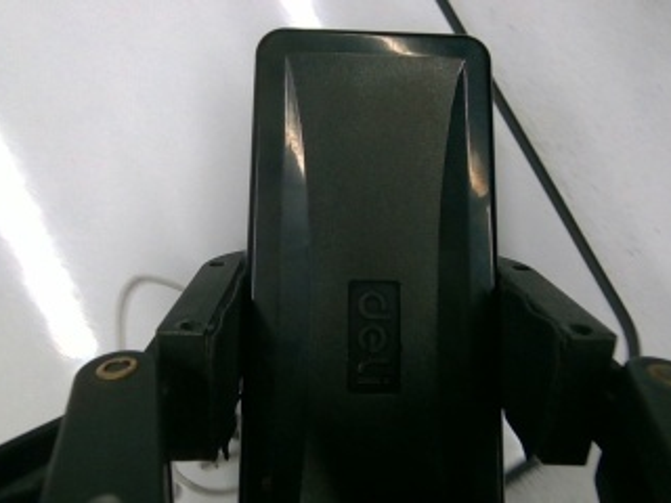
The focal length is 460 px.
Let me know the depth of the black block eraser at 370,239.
8 cm, roughly.

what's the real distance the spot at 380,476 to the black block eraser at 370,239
Just about 4 cm.

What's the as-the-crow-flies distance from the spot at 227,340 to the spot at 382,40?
The distance is about 6 cm.

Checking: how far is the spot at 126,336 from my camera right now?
It's roughly 11 cm from the lens.

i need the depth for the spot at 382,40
That's 8 cm.

